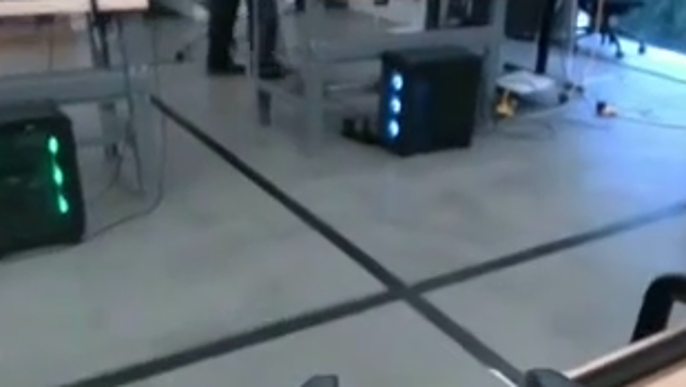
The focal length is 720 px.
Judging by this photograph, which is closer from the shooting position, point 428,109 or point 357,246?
point 357,246

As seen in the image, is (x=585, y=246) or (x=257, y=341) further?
(x=585, y=246)

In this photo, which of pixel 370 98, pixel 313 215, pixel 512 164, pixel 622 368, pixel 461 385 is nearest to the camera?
pixel 622 368

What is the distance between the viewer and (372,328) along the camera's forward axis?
227.7 centimetres

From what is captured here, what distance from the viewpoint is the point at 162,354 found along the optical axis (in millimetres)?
2097

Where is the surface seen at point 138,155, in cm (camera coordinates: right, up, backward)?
(-88.0, 15.4, -315.6)

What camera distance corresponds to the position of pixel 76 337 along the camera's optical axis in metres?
2.172

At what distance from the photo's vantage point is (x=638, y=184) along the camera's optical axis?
11.436 ft

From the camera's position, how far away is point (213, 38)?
494.8cm

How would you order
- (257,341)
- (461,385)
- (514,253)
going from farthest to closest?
(514,253)
(257,341)
(461,385)

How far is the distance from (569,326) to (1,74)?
2.489m

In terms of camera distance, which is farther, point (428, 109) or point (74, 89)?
point (428, 109)

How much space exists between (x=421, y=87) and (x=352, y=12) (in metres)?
0.894

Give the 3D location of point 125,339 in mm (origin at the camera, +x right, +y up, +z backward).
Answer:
(-664, -447, -2167)

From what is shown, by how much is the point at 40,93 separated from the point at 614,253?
2.312 meters

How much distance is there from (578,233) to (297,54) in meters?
1.752

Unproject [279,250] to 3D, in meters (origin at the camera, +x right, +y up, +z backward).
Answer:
(-0.241, -0.226, -2.766)

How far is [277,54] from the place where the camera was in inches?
165.46

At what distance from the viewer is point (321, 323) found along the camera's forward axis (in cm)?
228.2

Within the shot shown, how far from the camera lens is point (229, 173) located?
3500 mm

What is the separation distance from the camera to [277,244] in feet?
9.209

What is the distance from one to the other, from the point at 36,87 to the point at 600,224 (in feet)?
7.702

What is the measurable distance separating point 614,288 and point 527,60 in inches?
119.19
